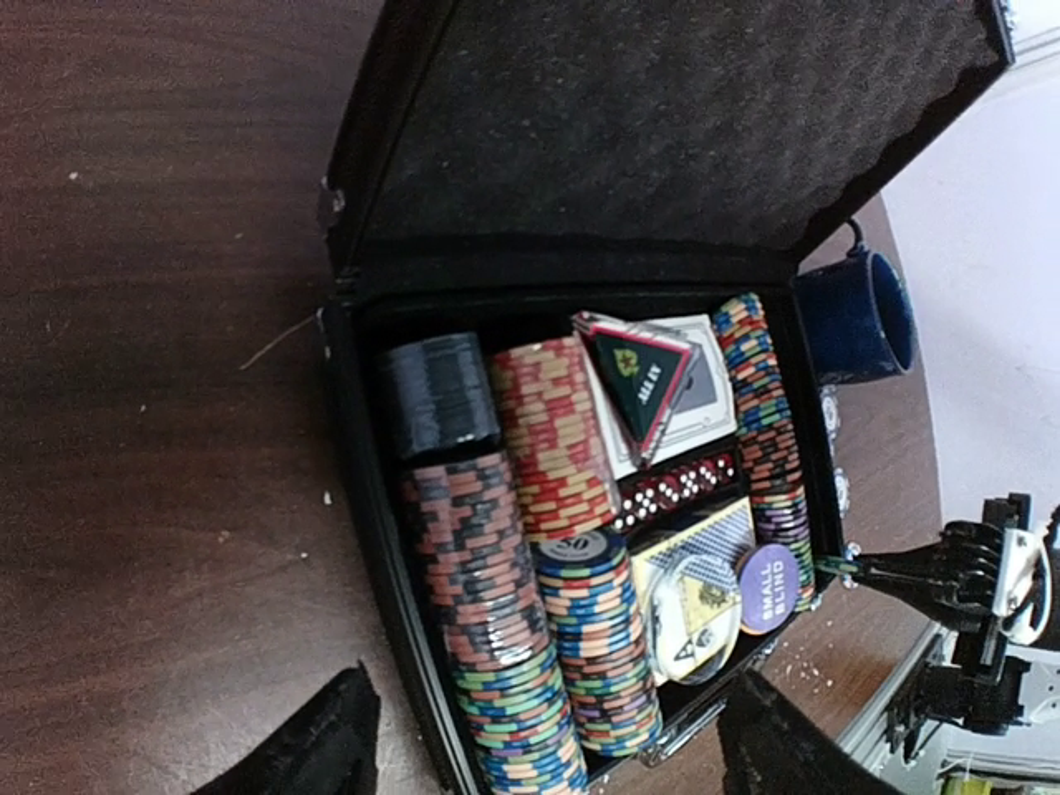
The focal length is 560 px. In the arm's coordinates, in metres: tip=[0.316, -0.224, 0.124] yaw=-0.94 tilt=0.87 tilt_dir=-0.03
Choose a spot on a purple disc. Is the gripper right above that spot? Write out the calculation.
Purple disc: at (767, 567)
Spot straight below the gripper: (362, 617)
Error right in the image: about 0.192 m
Error up in the image: about 0.014 m
Image right, in the arm's axes = (cos(yaw), sin(yaw)) = (cos(-0.94), sin(-0.94)) = (0.590, -0.808)
Image up, in the arm's axes = (-sin(yaw), cos(yaw)) = (0.808, 0.590)
Move = error right * image right + error up * image up = 0.192 * (0.590, -0.808) + 0.014 * (0.808, 0.590) = (0.125, -0.147) m
Goal = tip + move = (0.316, -0.224) + (0.125, -0.147) = (0.441, -0.371) m
Distance to move = sqrt(0.125^2 + (-0.147)^2) = 0.193 m
Lined up (within 0.02 m)? 0.193 >= 0.02, so no
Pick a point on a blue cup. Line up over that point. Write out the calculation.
Blue cup: at (855, 310)
Spot straight below the gripper: (362, 617)
Error right in the image: about 0.264 m
Error up in the image: about 0.165 m
Image right, in the arm's axes = (cos(yaw), sin(yaw)) = (cos(-0.94), sin(-0.94)) = (0.590, -0.808)
Image up, in the arm's axes = (-sin(yaw), cos(yaw)) = (0.808, 0.590)
Move = error right * image right + error up * image up = 0.264 * (0.590, -0.808) + 0.165 * (0.808, 0.590) = (0.289, -0.116) m
Goal = tip + move = (0.316, -0.224) + (0.289, -0.116) = (0.605, -0.340) m
Distance to move = sqrt(0.289^2 + (-0.116)^2) = 0.311 m
Lined up before moving (within 0.02 m)? 0.311 >= 0.02, so no
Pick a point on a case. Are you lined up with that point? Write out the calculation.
Case: at (547, 158)
Spot straight below the gripper: (362, 617)
Error right in the image: about 0.025 m
Error up in the image: about 0.151 m
Image right, in the arm's axes = (cos(yaw), sin(yaw)) = (cos(-0.94), sin(-0.94)) = (0.590, -0.808)
Image up, in the arm's axes = (-sin(yaw), cos(yaw)) = (0.808, 0.590)
Move = error right * image right + error up * image up = 0.025 * (0.590, -0.808) + 0.151 * (0.808, 0.590) = (0.137, 0.069) m
Goal = tip + move = (0.316, -0.224) + (0.137, 0.069) = (0.453, -0.155) m
Distance to move = sqrt(0.137^2 + 0.069^2) = 0.153 m
Lined up (within 0.02 m)? 0.153 >= 0.02, so no
